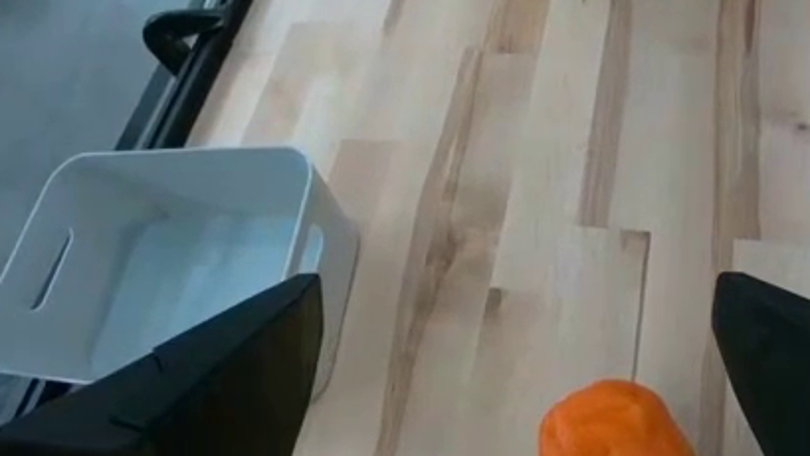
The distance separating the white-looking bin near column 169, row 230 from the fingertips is 16.3 in.
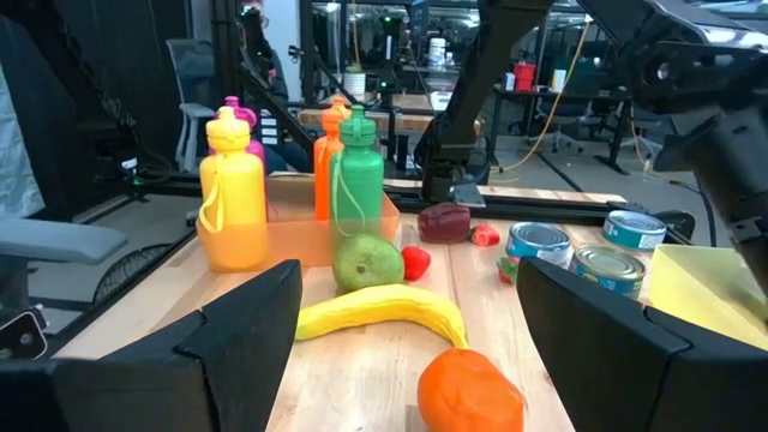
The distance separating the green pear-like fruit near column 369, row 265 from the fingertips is 12.4 in.
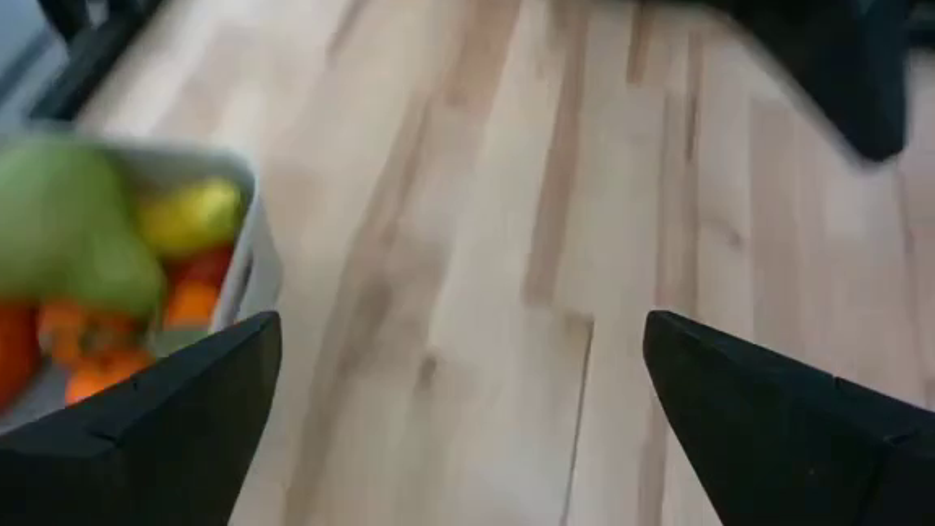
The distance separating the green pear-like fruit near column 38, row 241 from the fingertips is 7.9 in.
